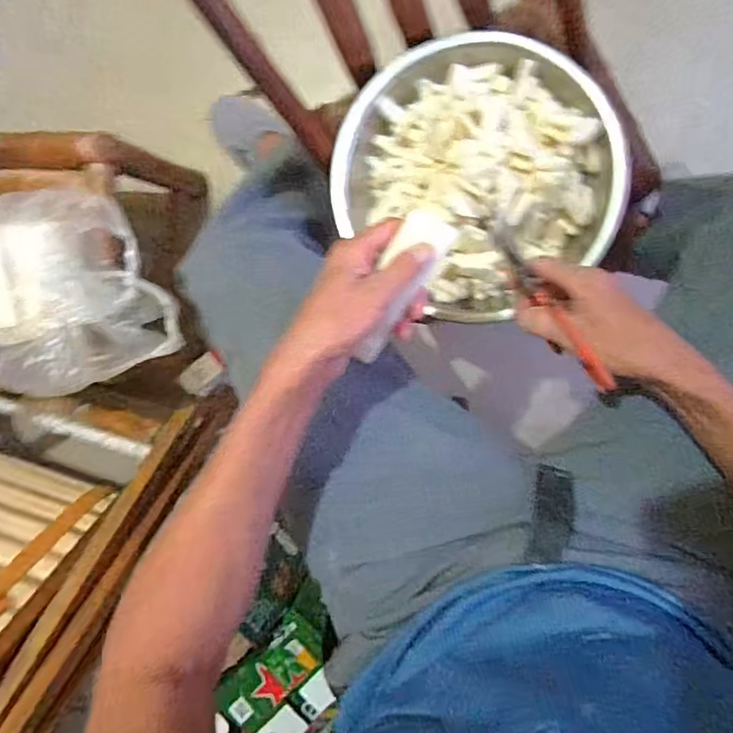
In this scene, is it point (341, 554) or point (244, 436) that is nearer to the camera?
point (244, 436)

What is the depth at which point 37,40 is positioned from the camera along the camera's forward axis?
1.062 meters

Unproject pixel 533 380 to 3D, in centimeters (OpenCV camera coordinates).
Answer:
(31.4, 2.4, 96.3)

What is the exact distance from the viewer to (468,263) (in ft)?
2.054

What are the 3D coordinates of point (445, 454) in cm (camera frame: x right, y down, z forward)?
(7.9, 8.3, 51.7)

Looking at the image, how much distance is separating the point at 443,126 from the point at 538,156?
0.391 ft

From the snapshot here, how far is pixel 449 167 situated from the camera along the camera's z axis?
0.621 meters

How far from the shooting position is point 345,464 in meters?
0.515

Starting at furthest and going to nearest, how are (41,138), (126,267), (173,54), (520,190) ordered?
(173,54), (41,138), (126,267), (520,190)

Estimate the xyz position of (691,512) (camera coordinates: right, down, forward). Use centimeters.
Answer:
(26.5, 11.8, 41.5)

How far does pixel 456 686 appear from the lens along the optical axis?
1.104 feet

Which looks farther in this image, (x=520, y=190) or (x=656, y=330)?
(x=520, y=190)

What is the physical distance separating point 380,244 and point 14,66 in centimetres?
105.2

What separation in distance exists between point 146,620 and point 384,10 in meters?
0.628

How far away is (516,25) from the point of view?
2.229ft

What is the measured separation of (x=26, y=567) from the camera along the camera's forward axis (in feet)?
2.817

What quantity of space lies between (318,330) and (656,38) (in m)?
1.209

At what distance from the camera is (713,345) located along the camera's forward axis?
1.801ft

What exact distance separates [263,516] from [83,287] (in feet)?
1.561

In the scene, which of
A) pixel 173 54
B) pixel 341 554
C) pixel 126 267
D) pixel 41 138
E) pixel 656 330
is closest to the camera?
pixel 656 330

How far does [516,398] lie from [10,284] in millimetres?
790

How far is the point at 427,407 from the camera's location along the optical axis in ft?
1.748

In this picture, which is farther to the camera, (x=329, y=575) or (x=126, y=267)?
(x=126, y=267)
